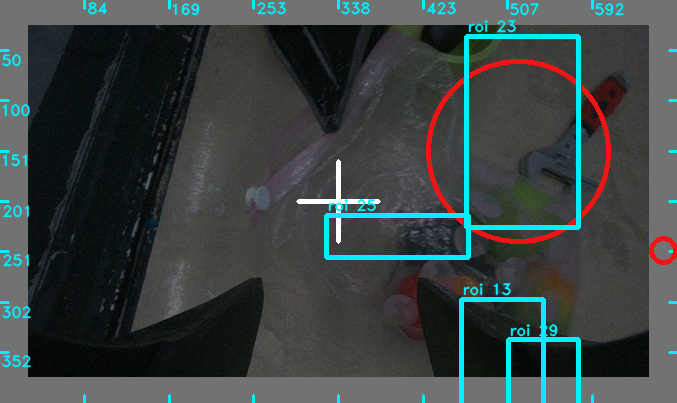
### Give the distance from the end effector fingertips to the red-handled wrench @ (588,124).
Around 43.3 centimetres to the red-handled wrench @ (588,124).

